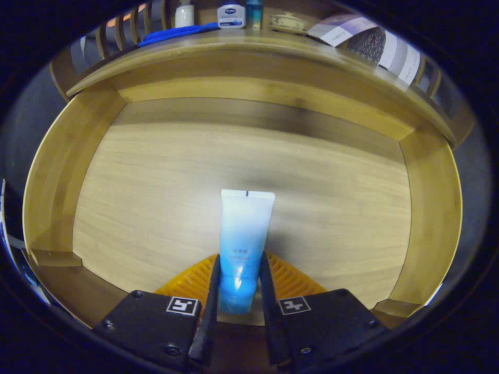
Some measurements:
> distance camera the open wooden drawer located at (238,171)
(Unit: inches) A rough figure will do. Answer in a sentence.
From the viewpoint of this photo, the open wooden drawer located at (238,171) is 7 in away.
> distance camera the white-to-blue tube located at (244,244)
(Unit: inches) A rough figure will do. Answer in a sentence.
From the viewpoint of this photo, the white-to-blue tube located at (244,244) is 5 in away.
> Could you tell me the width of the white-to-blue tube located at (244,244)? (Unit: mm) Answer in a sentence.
The true width of the white-to-blue tube located at (244,244) is 33 mm.
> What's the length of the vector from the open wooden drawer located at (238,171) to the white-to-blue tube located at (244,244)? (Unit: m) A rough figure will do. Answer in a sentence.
The open wooden drawer located at (238,171) and the white-to-blue tube located at (244,244) sit about 0.09 m from each other.
